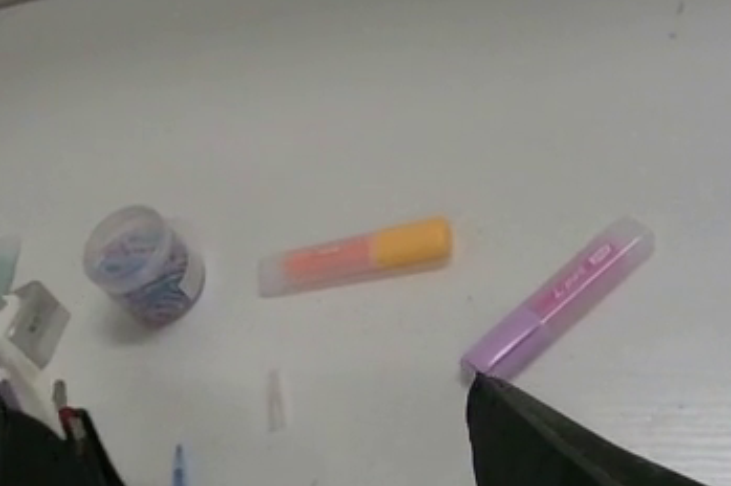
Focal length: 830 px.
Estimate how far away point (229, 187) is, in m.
0.570
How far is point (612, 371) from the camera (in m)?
0.397
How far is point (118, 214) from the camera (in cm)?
51.8
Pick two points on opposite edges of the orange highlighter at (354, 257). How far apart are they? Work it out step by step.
Actual size ~ 12.2 cm
Edges: (259, 277), (452, 238)
Size in the image = sqrt((452 - 259)**2 + (277 - 238)**2) = 197 px
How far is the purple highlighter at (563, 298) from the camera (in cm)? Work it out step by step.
Actual size ~ 11.4 cm
Edges: (481, 371), (646, 226)
Size in the image = sqrt((646 - 481)**2 + (371 - 226)**2) = 220 px
Depth = focal length * actual size / size in the image = 830 * 11.4 / 220 = 43.0 cm
